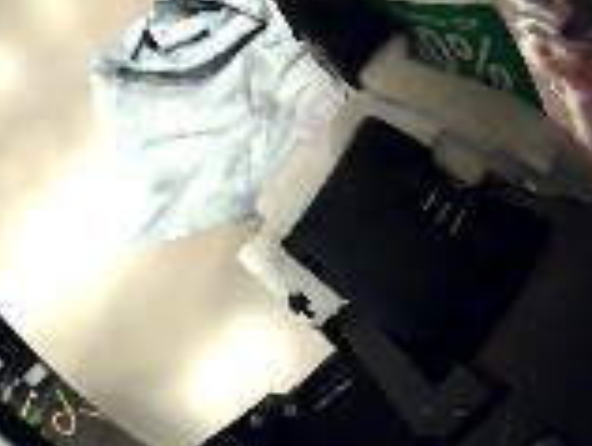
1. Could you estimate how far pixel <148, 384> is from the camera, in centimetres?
25.5
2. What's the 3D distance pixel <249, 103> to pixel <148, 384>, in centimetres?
30.9
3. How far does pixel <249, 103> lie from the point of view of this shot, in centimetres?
25.9
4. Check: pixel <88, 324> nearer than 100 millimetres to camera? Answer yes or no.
no
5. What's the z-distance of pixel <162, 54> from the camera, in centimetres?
21.6
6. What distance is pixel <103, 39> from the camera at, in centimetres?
21.0
